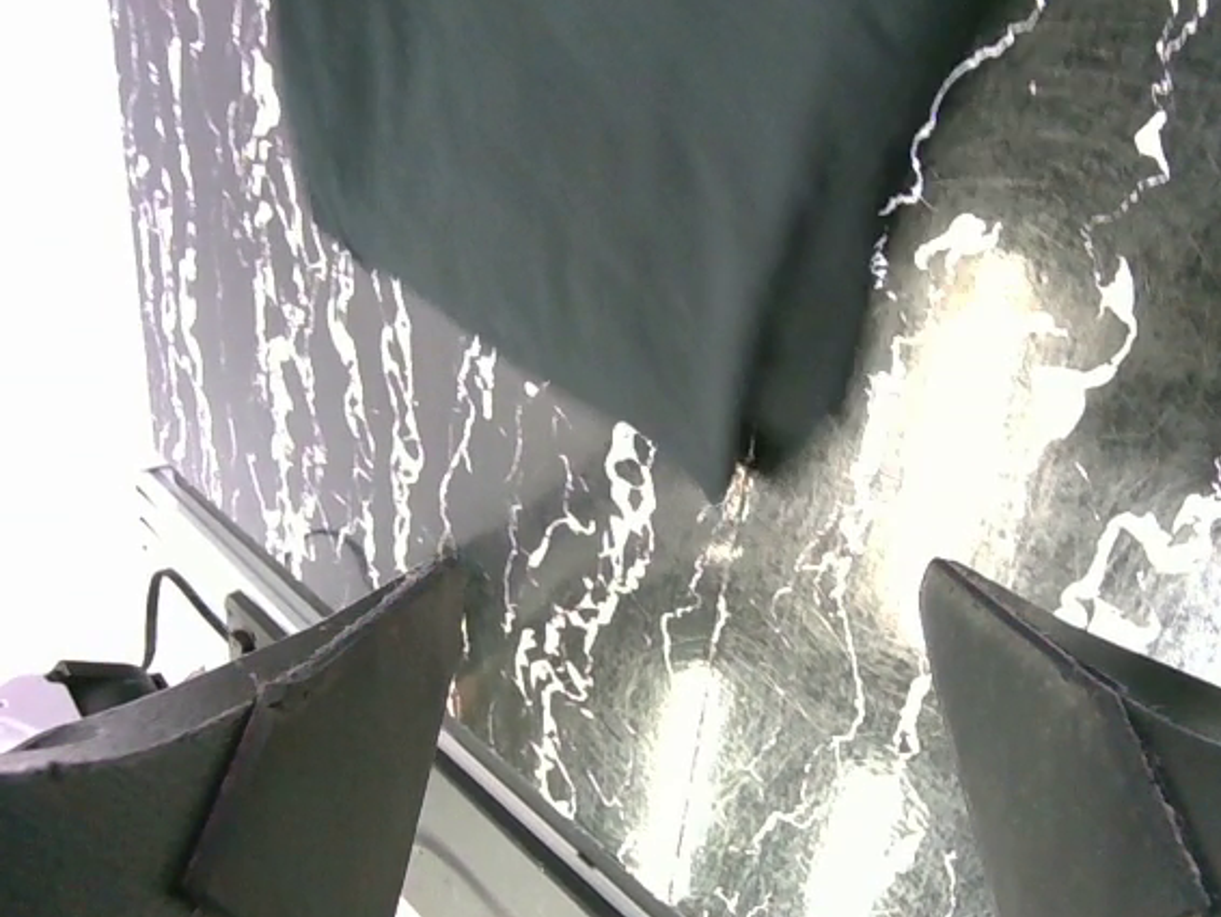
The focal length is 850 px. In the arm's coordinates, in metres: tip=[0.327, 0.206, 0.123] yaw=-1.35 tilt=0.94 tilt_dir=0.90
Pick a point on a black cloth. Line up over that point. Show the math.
Black cloth: pixel (626, 149)
Spot straight below the gripper: (962, 475)
Gap right in the picture ≈ -0.121 m
Gap up in the picture ≈ 0.099 m
Picture right, in the arm's axes = (cos(yaw), sin(yaw)) = (cos(-1.35), sin(-1.35)) = (0.219, -0.976)
Picture up, in the arm's axes = (-sin(yaw), cos(yaw)) = (0.976, 0.219)
Move = gap right * picture right + gap up * picture up = -0.121 * (0.219, -0.976) + 0.099 * (0.976, 0.219) = (0.070, 0.140) m
New position = tip + move = (0.327, 0.206) + (0.070, 0.140) = (0.397, 0.346) m
Distance to move = sqrt(0.070^2 + 0.140^2) = 0.157 m
Lined up to begin with (within 0.02 m)? 0.157 >= 0.02, so no
